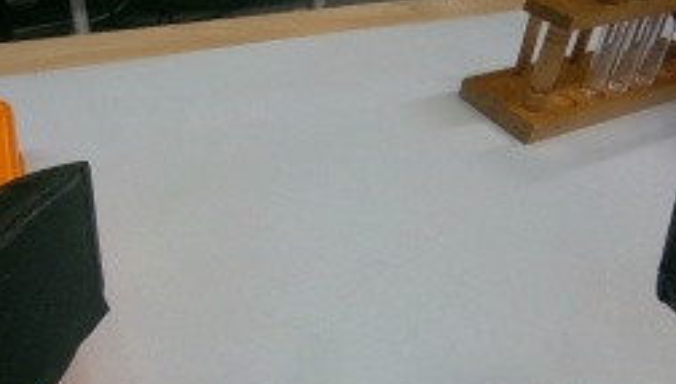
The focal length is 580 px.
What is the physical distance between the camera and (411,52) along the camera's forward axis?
467mm

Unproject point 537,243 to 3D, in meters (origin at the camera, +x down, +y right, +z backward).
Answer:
(0.026, 0.101, -0.300)

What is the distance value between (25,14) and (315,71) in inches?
72.58

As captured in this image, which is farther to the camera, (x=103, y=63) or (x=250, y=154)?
(x=103, y=63)

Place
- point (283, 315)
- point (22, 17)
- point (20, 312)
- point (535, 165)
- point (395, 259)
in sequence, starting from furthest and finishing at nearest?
point (22, 17)
point (535, 165)
point (395, 259)
point (283, 315)
point (20, 312)

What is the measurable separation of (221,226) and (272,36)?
277 millimetres

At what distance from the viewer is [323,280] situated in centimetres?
26.3

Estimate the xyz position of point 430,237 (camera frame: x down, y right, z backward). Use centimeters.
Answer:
(2.3, 4.6, -29.4)

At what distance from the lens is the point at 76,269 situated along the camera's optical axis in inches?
3.18

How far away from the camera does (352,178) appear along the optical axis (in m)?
0.33

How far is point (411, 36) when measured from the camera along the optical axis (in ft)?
1.62

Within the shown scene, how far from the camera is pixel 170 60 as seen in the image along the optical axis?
41.4 cm

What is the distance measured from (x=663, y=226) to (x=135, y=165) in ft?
0.95

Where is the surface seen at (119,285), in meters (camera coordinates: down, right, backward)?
(0.040, -0.093, -0.247)

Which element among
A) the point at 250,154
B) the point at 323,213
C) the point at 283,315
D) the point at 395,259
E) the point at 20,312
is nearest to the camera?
the point at 20,312

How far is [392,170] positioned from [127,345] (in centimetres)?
17.3

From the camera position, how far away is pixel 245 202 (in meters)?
0.30

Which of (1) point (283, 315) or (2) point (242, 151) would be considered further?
(2) point (242, 151)

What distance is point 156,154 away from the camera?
32.4 centimetres

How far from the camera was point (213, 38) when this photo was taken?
1.619ft

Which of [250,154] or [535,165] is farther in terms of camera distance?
[535,165]

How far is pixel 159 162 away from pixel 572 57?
0.32 metres

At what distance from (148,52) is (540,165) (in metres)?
0.31
